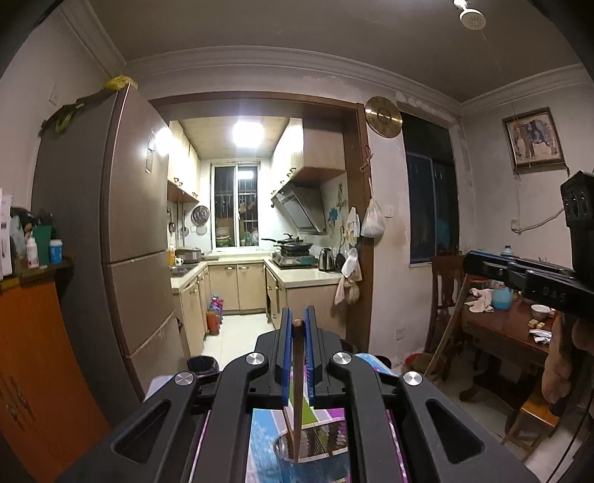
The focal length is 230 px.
<question>How far away does the point at [489, 290] sit from the point where this was shot (meters)? Round it.</question>
<answer>1.08 meters.</answer>
<question>The point at [437, 263] is how far from the camera (meters)? Round it.</question>
<answer>1.71 meters.</answer>
<question>Looking at this photo, is the point at [100, 245] or the point at [406, 308] farther from where the picture was taken?</question>
<answer>The point at [406, 308].</answer>
<question>Is the point at [117, 203] nearer to the camera than the point at [186, 96], or the other way round?</question>
<answer>The point at [117, 203].</answer>
<question>How far does the camera sit from the point at [162, 257] (meters)? Round it.</question>
<answer>1.06 meters.</answer>
